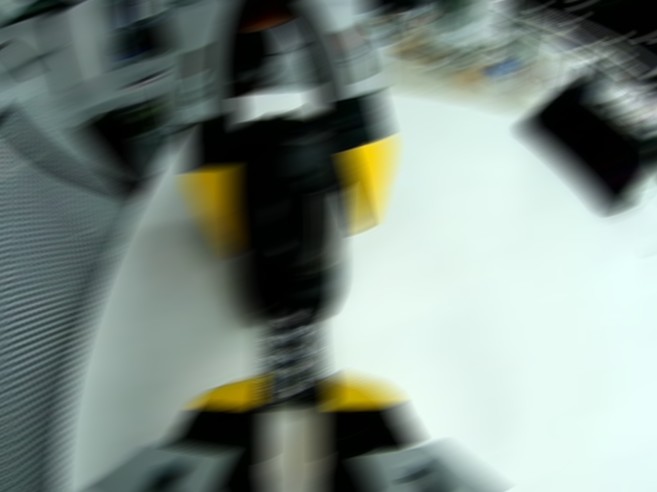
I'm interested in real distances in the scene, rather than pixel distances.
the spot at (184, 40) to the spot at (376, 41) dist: 8.7 centimetres.
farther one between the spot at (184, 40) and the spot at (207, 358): The spot at (207, 358).
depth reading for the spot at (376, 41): 10.6 centimetres.
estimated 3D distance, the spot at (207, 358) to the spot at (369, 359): 8.3 centimetres.
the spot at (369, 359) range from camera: 14.0 centimetres.
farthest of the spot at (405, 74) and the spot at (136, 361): The spot at (405, 74).
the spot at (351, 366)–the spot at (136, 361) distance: 11.6 centimetres.
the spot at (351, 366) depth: 13.7 centimetres.
